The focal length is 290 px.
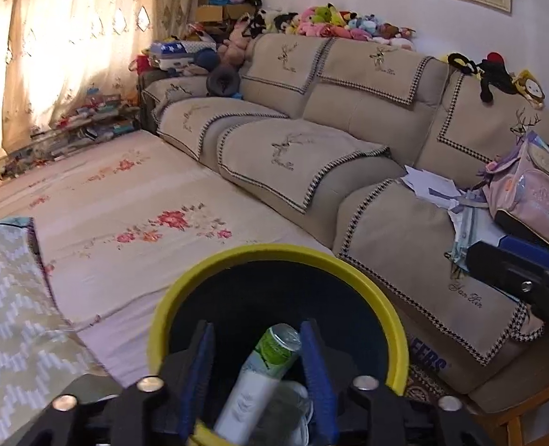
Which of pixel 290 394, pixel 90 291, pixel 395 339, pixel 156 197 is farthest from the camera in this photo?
pixel 156 197

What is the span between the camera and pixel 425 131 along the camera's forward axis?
3.801ft

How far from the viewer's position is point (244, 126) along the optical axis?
4.277 ft

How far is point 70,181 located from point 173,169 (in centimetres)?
65.7

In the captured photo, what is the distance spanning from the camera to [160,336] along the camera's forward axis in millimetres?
211

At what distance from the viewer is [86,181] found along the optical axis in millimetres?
1403

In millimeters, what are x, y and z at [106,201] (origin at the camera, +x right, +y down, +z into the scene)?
(-804, -125, 1229)

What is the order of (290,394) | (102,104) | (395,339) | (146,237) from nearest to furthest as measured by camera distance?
(395,339) → (290,394) → (146,237) → (102,104)

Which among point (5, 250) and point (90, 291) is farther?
point (90, 291)

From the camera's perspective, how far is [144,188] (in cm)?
133.2

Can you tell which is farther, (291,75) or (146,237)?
(291,75)

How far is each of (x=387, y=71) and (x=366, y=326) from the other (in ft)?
4.458

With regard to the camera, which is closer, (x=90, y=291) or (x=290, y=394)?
(x=290, y=394)

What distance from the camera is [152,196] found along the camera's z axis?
1.278 metres

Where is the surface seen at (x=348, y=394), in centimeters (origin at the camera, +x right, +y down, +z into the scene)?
(2.2, 4.7, 6.9)

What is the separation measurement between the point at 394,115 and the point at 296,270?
1.195 m

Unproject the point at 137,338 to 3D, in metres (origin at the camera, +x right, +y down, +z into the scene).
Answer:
(-0.371, 0.308, 0.675)

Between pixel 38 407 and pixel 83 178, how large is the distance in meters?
1.702

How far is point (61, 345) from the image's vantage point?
146 mm

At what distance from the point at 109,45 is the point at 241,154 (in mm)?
1891

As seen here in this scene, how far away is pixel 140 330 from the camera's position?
0.698 m

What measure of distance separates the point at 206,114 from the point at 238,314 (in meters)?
1.381

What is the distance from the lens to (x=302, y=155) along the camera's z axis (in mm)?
1051
